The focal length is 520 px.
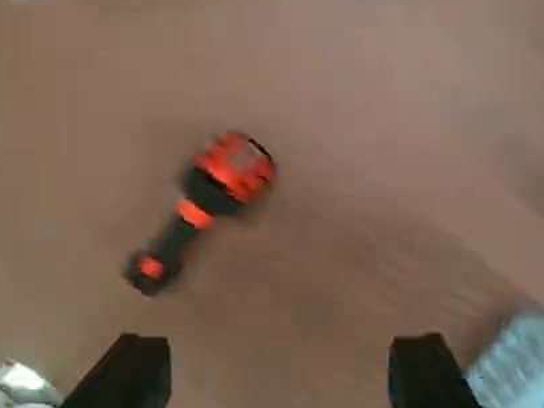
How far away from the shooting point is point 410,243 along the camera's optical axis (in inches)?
22.30

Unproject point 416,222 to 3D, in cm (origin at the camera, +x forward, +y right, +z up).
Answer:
(56.1, 16.0, -2.0)

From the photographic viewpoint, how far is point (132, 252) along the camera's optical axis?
25.32 inches

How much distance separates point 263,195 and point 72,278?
0.269m

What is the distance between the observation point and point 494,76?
20.28 inches

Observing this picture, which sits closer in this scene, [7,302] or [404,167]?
[404,167]

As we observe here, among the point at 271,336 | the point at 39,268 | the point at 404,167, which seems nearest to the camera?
the point at 404,167

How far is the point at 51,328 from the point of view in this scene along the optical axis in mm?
689

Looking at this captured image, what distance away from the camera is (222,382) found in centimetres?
64.9

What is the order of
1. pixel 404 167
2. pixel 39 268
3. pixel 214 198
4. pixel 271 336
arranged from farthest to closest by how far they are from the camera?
pixel 39 268
pixel 271 336
pixel 404 167
pixel 214 198

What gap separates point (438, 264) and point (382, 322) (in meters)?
0.093

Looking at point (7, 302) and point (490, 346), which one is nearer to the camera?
point (490, 346)

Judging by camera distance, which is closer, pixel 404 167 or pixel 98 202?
pixel 404 167

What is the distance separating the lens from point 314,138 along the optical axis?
569 millimetres

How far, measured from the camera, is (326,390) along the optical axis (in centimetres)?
62.1

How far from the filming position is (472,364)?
1.886 feet

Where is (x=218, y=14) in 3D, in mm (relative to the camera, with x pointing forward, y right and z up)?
(566, -59, 210)

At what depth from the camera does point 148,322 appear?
2.152ft

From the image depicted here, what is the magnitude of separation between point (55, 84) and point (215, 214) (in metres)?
0.271

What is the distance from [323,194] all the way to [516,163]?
211 millimetres

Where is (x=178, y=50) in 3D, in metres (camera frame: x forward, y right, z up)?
(0.584, -0.105, 0.174)

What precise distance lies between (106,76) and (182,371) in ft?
1.206

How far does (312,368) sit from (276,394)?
0.057 meters
